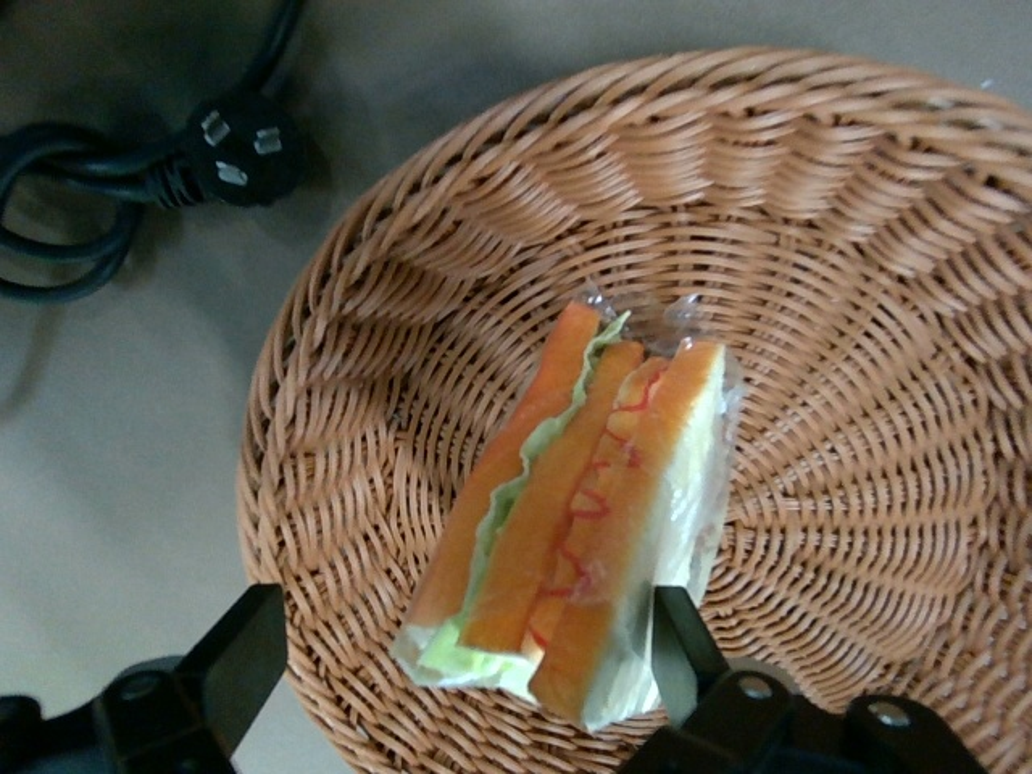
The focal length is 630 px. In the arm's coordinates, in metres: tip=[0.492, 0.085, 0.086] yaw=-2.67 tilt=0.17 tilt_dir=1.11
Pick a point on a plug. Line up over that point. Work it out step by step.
Plug: at (220, 149)
Where the gripper would land: (474, 595)
Offset right in the picture ≈ -0.089 m
Offset up in the picture ≈ 0.118 m
Picture right, in the arm's axes = (cos(yaw), sin(yaw)) = (cos(-2.67), sin(-2.67)) = (-0.891, -0.454)
Picture up, in the arm's axes = (-sin(yaw), cos(yaw)) = (0.454, -0.891)
Move = offset right * picture right + offset up * picture up = -0.089 * (-0.891, -0.454) + 0.118 * (0.454, -0.891) = (0.133, -0.065) m
Goal = tip + move = (0.492, 0.085) + (0.133, -0.065) = (0.625, 0.020) m
Distance to move = sqrt(0.133^2 + (-0.065)^2) = 0.148 m
Lined up to begin with (within 0.02 m)? 0.148 >= 0.02, so no
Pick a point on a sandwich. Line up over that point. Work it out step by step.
Sandwich: at (584, 516)
Where the gripper would land: (474, 595)
Offset right in the picture ≈ 0.029 m
Offset up in the picture ≈ 0.030 m
Picture right, in the arm's axes = (cos(yaw), sin(yaw)) = (cos(-2.67), sin(-2.67)) = (-0.891, -0.454)
Picture up, in the arm's axes = (-sin(yaw), cos(yaw)) = (0.454, -0.891)
Move = offset right * picture right + offset up * picture up = 0.029 * (-0.891, -0.454) + 0.030 * (0.454, -0.891) = (-0.012, -0.040) m
Goal = tip + move = (0.492, 0.085) + (-0.012, -0.040) = (0.480, 0.045) m
Distance to move = sqrt((-0.012)^2 + (-0.040)^2) = 0.042 m
Lined up to begin with (within 0.02 m)? 0.042 >= 0.02, so no
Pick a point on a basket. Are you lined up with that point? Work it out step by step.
Basket: at (871, 244)
Where the gripper would land: (474, 595)
Offset right in the picture ≈ 0.115 m
Offset up in the picture ≈ 0.087 m
Picture right, in the arm's axes = (cos(yaw), sin(yaw)) = (cos(-2.67), sin(-2.67)) = (-0.891, -0.454)
Picture up, in the arm's axes = (-sin(yaw), cos(yaw)) = (0.454, -0.891)
Move = offset right * picture right + offset up * picture up = 0.115 * (-0.891, -0.454) + 0.087 * (0.454, -0.891) = (-0.063, -0.130) m
Goal = tip + move = (0.492, 0.085) + (-0.063, -0.130) = (0.429, -0.045) m
Distance to move = sqrt((-0.063)^2 + (-0.130)^2) = 0.144 m
Lined up (within 0.02 m)? 0.144 >= 0.02, so no
